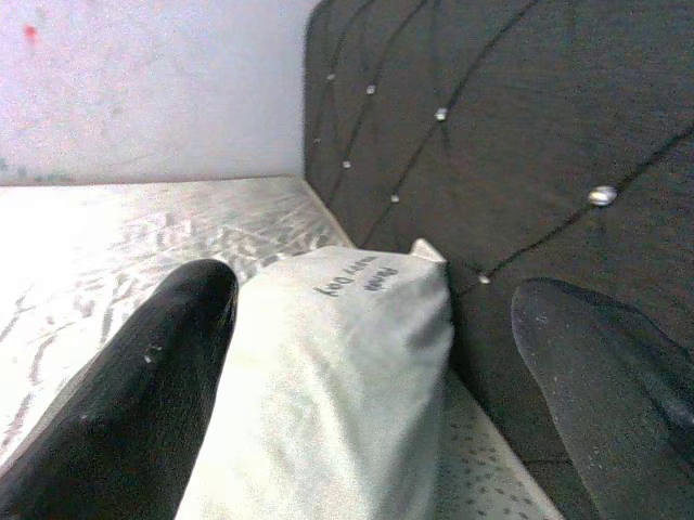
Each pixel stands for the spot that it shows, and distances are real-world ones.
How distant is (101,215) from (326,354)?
2.993 ft

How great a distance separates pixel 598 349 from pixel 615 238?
14.66 inches

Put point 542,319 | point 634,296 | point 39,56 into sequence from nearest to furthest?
point 542,319 → point 634,296 → point 39,56

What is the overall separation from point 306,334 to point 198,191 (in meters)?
0.952

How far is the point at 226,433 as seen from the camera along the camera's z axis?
13.88 inches

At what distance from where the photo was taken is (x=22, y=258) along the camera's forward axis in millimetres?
883

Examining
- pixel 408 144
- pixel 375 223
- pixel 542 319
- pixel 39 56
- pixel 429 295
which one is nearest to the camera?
pixel 542 319

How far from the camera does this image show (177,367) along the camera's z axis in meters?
0.070

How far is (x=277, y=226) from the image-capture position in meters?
1.091

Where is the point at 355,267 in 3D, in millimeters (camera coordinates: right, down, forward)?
(7, 11, 607)

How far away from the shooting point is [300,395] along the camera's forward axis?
0.384 meters

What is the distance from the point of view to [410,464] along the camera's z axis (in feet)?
1.202

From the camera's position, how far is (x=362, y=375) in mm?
419

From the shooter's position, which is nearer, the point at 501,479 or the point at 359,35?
the point at 501,479

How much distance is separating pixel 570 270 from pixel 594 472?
0.405m

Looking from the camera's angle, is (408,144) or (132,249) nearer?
(408,144)

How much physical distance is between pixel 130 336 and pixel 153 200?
48.80 inches

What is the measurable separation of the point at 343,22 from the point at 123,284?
2.395 feet

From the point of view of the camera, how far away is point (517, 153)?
1.622 ft

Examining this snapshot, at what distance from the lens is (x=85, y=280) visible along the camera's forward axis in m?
0.827

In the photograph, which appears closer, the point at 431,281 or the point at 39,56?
the point at 431,281

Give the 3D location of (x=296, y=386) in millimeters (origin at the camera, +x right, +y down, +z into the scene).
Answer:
(-48, 115, 393)

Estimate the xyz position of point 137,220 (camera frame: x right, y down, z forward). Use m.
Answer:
(-0.522, -0.094, 1.072)
